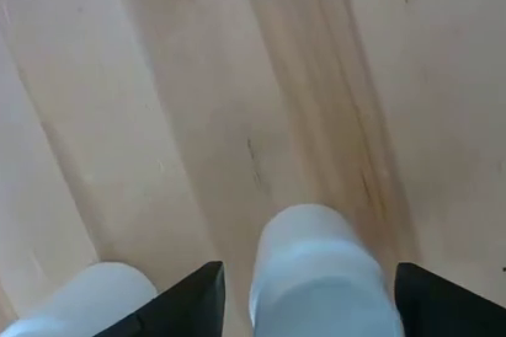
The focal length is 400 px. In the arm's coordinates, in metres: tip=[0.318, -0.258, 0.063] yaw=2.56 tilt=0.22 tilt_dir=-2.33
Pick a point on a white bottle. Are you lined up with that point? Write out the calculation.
White bottle: pixel (328, 335)
Where the gripper would land: (312, 280)
Gap right in the image ≈ 0.000 m
Gap up in the image ≈ -0.004 m
Image right, in the arm's axes = (cos(yaw), sin(yaw)) = (cos(2.56), sin(2.56)) = (-0.836, 0.549)
Image up, in the arm's axes = (-sin(yaw), cos(yaw)) = (-0.549, -0.836)
Move = gap right × image right + gap up × image up = 0.000 × (-0.836, 0.549) + (-0.004) × (-0.549, -0.836) = (0.002, 0.003) m
Goal = tip + move = (0.318, -0.258) + (0.002, 0.003) = (0.320, -0.255) m
Length of the move = √(0.002² + 0.003²) = 0.004 m
Lined up (within 0.02 m)? 0.004 < 0.02, so yes
